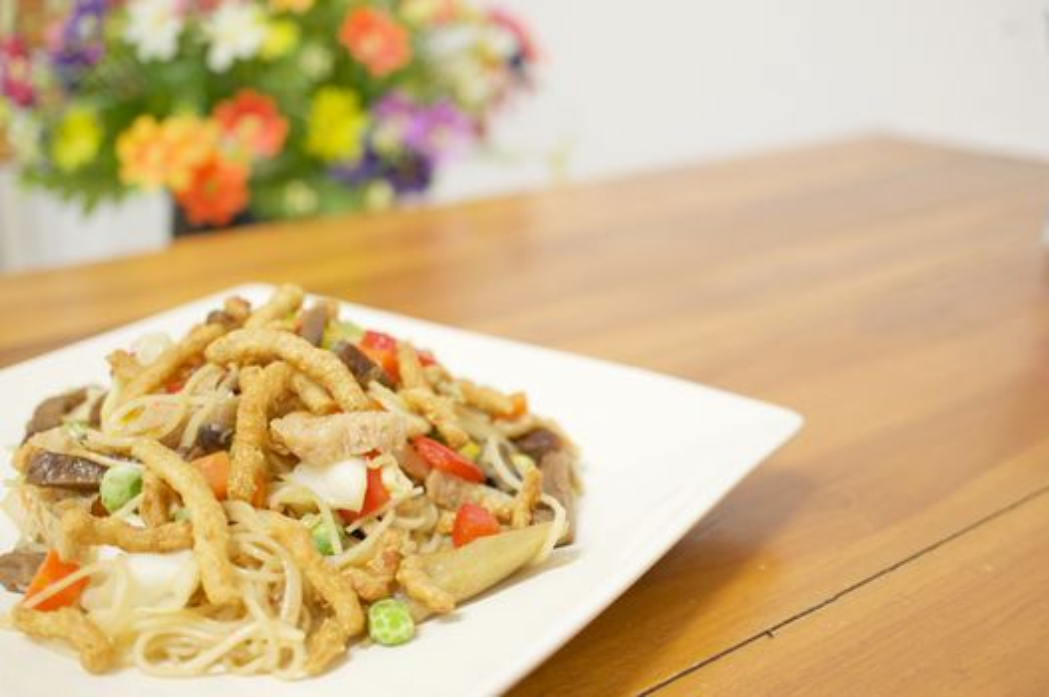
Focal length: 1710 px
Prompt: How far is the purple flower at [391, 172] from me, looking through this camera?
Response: 84.1 cm.

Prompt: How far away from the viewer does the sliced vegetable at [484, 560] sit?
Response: 45.9 cm.

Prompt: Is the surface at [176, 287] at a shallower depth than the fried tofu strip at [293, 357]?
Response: No.

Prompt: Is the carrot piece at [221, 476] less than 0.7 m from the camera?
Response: Yes.

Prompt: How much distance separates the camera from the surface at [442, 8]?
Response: 81.8 cm.

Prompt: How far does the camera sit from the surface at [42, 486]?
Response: 47.6 cm.

